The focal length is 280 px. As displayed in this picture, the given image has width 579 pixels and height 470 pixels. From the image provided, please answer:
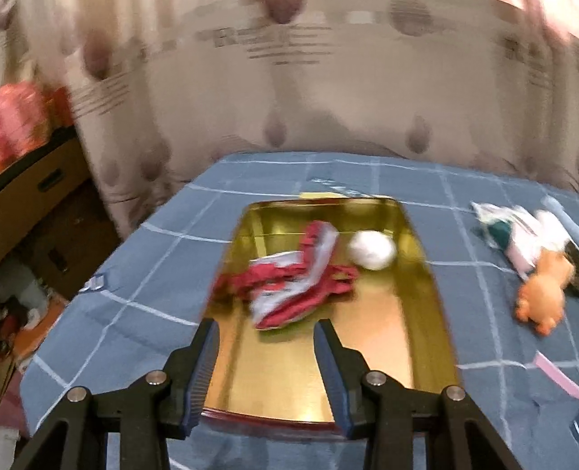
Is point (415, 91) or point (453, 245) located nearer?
point (453, 245)

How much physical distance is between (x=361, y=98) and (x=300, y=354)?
438mm

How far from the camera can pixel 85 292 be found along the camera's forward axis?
10.58 inches

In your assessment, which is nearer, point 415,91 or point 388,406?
point 388,406

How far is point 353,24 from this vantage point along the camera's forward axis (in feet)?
1.186

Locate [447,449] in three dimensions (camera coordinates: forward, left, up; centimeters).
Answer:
(4.6, -4.3, -5.4)

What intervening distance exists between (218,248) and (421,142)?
0.421 m

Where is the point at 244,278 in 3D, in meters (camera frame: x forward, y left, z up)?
(0.246, 0.041, -0.039)

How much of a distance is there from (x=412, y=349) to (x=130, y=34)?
28.56 inches

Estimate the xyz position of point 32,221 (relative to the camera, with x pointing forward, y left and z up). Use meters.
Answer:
(0.479, 0.659, 0.048)

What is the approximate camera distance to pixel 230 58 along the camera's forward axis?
17.91 inches

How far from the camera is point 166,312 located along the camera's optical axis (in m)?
0.254

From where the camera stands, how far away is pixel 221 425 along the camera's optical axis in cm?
15.5

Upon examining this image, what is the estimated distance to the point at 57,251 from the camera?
1.941 ft

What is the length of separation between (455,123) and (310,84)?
284 millimetres

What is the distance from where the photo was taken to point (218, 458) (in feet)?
0.448

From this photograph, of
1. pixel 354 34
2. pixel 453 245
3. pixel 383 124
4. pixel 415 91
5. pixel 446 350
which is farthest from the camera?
pixel 383 124

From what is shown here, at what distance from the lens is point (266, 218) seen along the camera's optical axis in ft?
1.058

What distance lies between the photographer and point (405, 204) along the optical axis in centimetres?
37.0

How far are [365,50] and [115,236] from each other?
0.879 m

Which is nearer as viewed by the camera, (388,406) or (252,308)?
(388,406)

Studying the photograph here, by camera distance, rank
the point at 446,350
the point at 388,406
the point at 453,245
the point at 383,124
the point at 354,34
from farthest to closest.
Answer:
the point at 383,124
the point at 354,34
the point at 453,245
the point at 446,350
the point at 388,406
